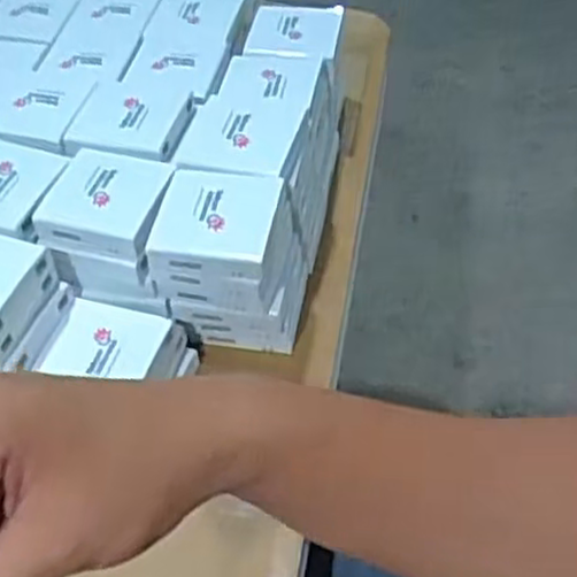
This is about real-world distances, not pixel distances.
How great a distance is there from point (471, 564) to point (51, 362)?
0.368 m

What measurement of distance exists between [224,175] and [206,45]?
0.667 feet

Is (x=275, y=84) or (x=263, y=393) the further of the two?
(x=275, y=84)

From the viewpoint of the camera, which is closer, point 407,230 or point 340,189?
point 340,189

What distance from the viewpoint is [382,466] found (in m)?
0.359

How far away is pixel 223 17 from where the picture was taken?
81.1 cm

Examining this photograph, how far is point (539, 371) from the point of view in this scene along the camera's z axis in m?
1.569

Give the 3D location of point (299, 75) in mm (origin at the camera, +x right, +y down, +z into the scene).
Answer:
(9, -189, 744)

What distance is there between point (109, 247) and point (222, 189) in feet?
0.307

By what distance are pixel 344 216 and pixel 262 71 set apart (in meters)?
0.152

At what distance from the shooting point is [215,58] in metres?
0.769

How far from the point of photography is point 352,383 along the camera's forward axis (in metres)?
1.554

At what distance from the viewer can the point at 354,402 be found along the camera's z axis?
37.0 cm

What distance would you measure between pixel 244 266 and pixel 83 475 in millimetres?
315

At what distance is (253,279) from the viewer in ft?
1.973

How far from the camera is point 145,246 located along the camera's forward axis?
1.983ft

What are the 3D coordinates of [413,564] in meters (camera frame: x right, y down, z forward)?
(0.052, 0.117, 0.374)

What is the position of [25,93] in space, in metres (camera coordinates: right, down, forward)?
(-0.225, -0.167, 0.704)

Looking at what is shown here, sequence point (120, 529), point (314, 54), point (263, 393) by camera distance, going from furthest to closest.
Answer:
point (314, 54), point (263, 393), point (120, 529)

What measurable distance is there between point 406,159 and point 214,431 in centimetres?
150.8

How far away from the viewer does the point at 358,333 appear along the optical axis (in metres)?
1.530

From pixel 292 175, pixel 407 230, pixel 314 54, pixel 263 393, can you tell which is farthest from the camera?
pixel 407 230

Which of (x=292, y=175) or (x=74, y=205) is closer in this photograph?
(x=74, y=205)
